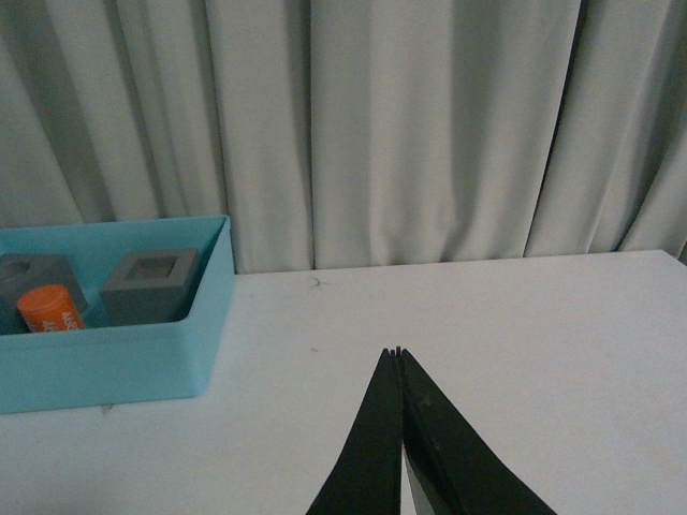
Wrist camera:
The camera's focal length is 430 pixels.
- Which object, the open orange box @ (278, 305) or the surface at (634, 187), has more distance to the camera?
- Not in frame.
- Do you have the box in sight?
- Yes.
